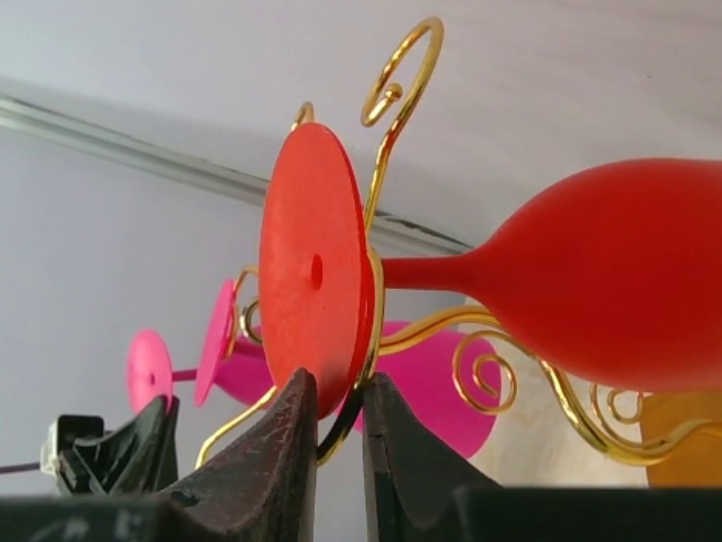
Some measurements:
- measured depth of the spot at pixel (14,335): 28.3 in.
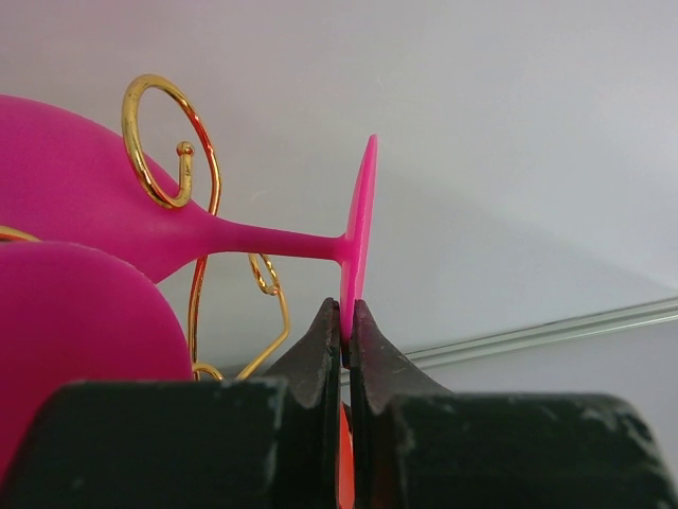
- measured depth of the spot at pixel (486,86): 10.4 in.
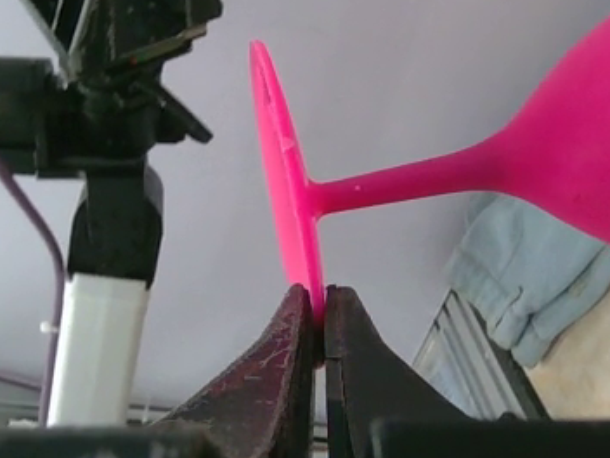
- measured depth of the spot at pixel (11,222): 30.4 in.
